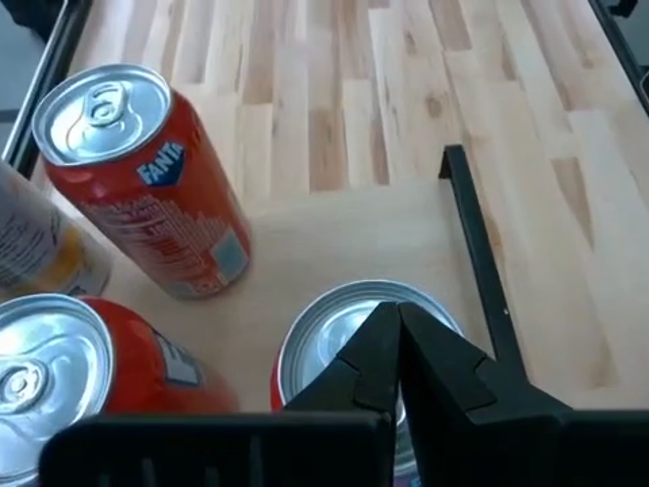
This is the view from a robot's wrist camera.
The real-world distance between the point at <83, 379> and the point at <486, 267> is approximately 19 cm.
The real-world distance between the point at <281, 146> and the point at <198, 259> is approximately 31 cm.
The real-world distance between the point at <368, 180> and the point at <245, 225> is approximately 24 cm.
